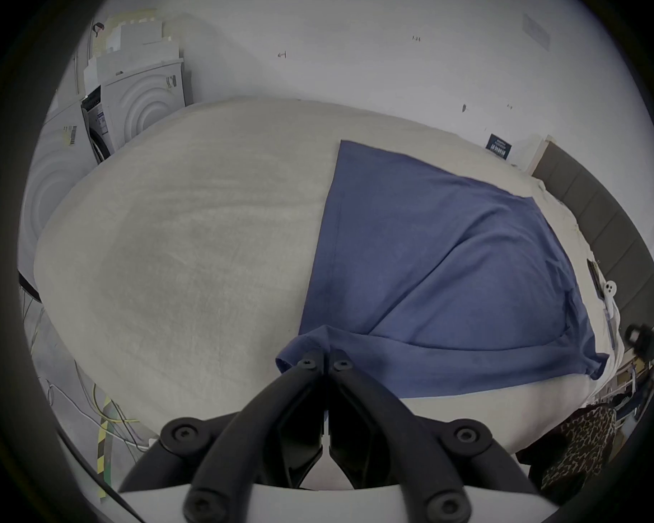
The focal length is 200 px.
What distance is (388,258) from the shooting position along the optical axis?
0.687ft

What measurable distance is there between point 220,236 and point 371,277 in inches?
6.55

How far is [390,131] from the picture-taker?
52.0 cm

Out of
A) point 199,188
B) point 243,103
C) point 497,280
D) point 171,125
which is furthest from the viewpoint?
point 243,103

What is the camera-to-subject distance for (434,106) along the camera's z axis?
75.2 cm

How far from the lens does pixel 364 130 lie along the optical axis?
473 mm

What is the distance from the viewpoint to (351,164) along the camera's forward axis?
325mm

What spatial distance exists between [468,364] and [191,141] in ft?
2.098

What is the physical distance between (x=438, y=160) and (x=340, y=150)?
10.37 inches

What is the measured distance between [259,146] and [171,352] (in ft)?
1.234

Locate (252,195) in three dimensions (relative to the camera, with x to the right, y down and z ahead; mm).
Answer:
(-100, -88, 251)

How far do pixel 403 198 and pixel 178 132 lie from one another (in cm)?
65.2

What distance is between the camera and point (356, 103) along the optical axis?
32.93 inches

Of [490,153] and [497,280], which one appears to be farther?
[490,153]

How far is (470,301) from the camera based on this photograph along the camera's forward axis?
0.188 meters

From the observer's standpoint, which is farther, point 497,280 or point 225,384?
point 497,280

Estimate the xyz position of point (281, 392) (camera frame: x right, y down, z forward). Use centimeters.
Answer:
(-1.8, 5.1, 6.7)

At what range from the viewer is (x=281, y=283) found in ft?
0.588

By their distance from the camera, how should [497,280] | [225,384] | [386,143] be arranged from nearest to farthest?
1. [225,384]
2. [497,280]
3. [386,143]

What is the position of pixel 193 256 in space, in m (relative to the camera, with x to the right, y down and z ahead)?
(-0.140, -0.005, 0.183)

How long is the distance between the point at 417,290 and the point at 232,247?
0.636ft

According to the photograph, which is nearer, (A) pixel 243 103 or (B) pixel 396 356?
(B) pixel 396 356

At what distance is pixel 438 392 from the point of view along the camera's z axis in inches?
5.19
